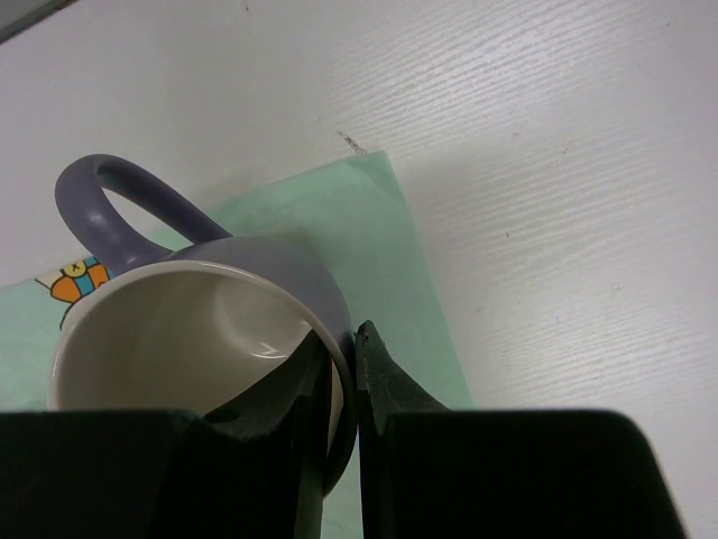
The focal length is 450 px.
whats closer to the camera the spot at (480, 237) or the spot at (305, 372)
The spot at (305, 372).
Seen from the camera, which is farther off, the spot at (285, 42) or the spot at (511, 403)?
The spot at (511, 403).
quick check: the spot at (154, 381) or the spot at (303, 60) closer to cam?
The spot at (154, 381).
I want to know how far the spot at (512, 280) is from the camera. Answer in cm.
22.7cm.
